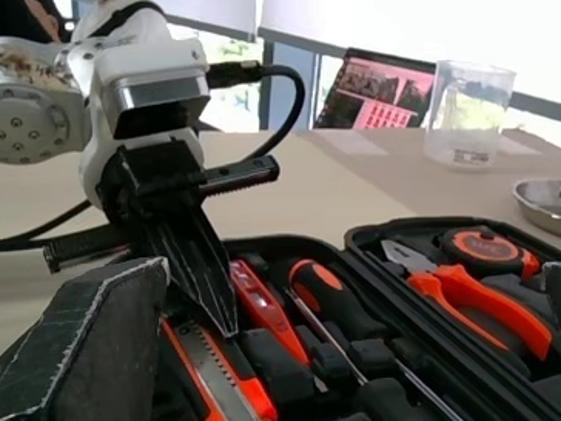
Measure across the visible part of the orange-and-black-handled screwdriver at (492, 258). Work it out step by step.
Actual span ≈ 6.4 cm
Endpoints: (446, 234), (529, 278)
Span in the image = sqrt((529 - 446)^2 + (278 - 234)^2) = 94 px
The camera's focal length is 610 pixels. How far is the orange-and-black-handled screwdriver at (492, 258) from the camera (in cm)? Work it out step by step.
Distance from the camera = focal length * actual span / span in the image = 610 * 6.4 / 94 = 41.5 cm
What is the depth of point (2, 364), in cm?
6.3
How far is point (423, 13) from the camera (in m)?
1.169
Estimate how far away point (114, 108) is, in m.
0.257
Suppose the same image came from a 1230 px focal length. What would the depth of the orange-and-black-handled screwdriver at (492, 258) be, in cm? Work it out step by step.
Distance from the camera = focal length * actual span / span in the image = 1230 * 6.4 / 94 = 83.7 cm
